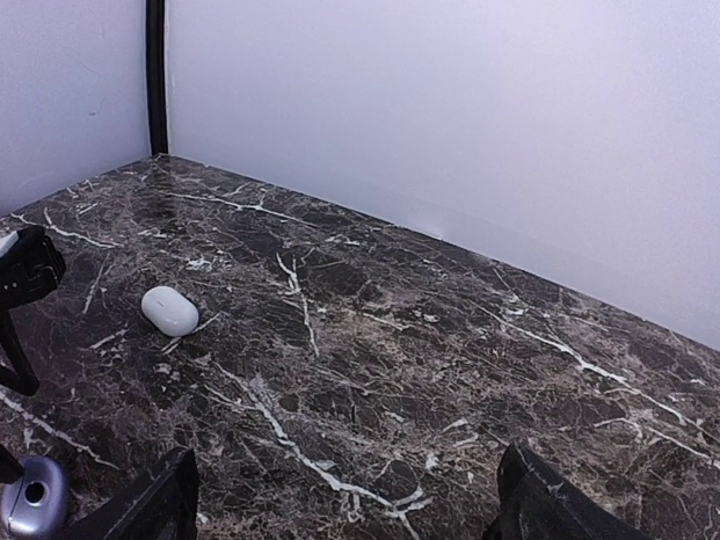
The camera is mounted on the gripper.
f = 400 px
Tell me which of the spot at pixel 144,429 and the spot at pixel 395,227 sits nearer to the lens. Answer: spot at pixel 144,429
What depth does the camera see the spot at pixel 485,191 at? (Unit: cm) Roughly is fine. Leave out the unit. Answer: 51
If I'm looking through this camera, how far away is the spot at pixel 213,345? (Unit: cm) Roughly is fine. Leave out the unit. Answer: 33
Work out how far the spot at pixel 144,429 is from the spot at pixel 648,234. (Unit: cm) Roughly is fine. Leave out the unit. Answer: 58
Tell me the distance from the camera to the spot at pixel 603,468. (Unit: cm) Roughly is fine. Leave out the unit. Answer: 25
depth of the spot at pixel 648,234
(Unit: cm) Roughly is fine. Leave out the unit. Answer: 42
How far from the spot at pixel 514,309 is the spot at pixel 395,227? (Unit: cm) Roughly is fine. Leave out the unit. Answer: 21
